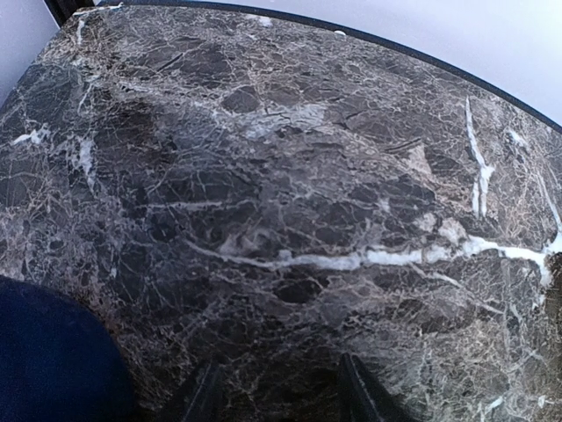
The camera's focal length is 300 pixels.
**Where along the depth axis is pixel (382,214), counting from the camera?
1. 11.7 cm
2. 24.9 cm**
1.

**Estimate the true distance between the table at (264,176) and pixel (382,214).
1. 7.9 cm
2. 5.0 cm**
2.

**Compute the depth of the table at (264,176) in camera coordinates.
1. 5.8 cm
2. 12.0 cm**
2.

**For the log: distance between pixel (222,209) and pixel (151,128)?
1. 0.9 cm
2. 2.9 cm
3. 1.6 cm
4. 5.3 cm**
4.

**What's the distance from my viewpoint to pixel (350,108)?
1. 58.5 cm
2. 27.8 cm
3. 13.2 cm**
3.

**How far apart are pixel (422,186) and pixel (455,290) in real space, point to point?
1. 1.1 cm
2. 1.8 cm
3. 2.9 cm
4. 4.7 cm**
4.

